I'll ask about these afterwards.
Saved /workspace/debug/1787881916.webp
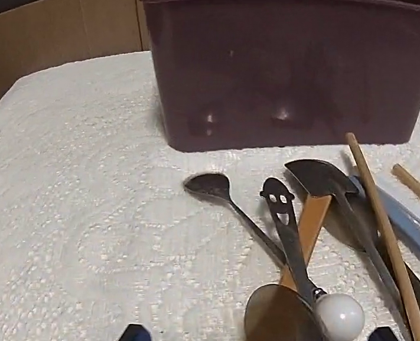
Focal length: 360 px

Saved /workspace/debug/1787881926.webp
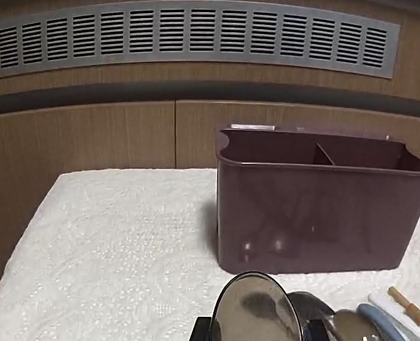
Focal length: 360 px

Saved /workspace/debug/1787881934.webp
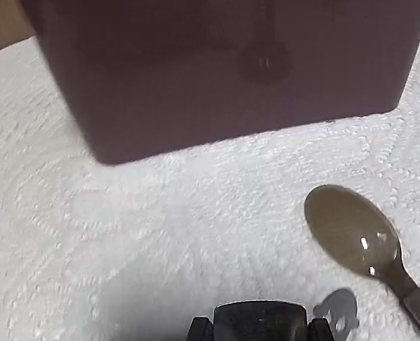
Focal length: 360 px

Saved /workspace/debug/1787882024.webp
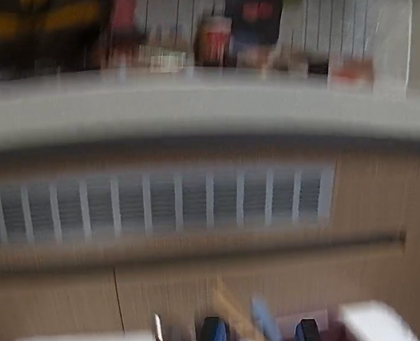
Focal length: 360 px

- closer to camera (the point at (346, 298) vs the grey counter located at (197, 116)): The grey counter located at (197, 116).
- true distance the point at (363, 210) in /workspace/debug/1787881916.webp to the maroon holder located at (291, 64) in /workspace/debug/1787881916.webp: 9 centimeters.
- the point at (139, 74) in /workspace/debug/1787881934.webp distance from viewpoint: 14 centimeters.
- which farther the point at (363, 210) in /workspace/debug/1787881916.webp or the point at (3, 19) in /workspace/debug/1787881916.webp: The point at (3, 19) in /workspace/debug/1787881916.webp.
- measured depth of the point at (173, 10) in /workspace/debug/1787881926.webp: 41 centimeters.
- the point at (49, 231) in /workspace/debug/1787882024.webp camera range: 40 centimeters.
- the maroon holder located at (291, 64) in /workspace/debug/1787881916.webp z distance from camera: 20 centimeters.
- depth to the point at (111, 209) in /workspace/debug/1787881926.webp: 39 centimeters.
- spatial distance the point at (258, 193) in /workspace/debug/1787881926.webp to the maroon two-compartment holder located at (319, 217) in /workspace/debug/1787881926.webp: 5 centimeters.
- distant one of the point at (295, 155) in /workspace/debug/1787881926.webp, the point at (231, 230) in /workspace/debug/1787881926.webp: The point at (295, 155) in /workspace/debug/1787881926.webp.
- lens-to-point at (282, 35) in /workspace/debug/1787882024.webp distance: 96 centimeters.
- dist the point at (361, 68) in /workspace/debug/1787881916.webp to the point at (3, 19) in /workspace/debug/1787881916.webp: 41 centimeters.
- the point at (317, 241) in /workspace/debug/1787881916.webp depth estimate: 18 centimeters.
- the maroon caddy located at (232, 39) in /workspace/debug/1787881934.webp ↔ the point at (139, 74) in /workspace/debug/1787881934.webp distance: 4 centimeters.
